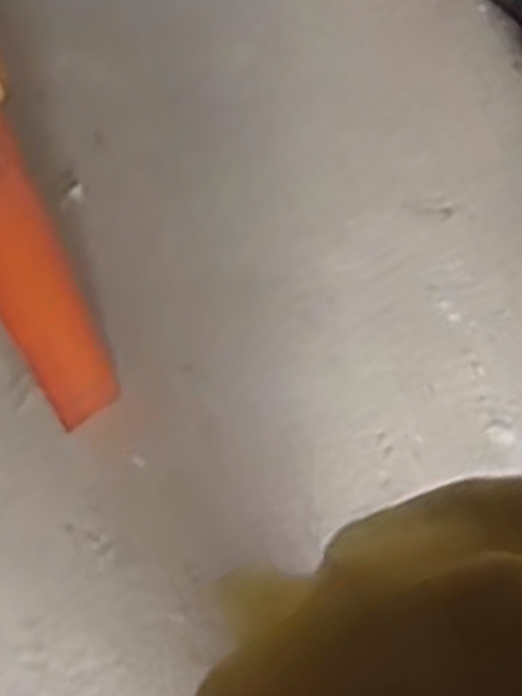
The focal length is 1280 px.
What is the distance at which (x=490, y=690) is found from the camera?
17.19 inches

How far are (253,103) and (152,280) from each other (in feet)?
0.885

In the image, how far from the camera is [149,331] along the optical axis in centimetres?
155.6

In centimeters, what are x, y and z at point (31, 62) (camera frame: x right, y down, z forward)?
(-30.6, -38.1, 172.3)

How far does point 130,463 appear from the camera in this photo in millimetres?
1498

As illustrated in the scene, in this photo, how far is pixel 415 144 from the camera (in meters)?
1.616

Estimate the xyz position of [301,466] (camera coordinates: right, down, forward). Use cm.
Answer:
(4.7, 13.8, 148.8)

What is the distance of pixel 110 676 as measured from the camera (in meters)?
1.397

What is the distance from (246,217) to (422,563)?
1191 mm

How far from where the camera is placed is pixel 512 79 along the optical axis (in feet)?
5.398

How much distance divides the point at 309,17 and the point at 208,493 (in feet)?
2.105

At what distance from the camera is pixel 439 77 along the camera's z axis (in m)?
1.643

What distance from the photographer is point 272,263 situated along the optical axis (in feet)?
5.181

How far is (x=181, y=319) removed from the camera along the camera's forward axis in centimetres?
156.4

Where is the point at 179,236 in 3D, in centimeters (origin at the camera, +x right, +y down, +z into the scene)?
(-10.1, -13.9, 160.1)

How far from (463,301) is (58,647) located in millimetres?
627
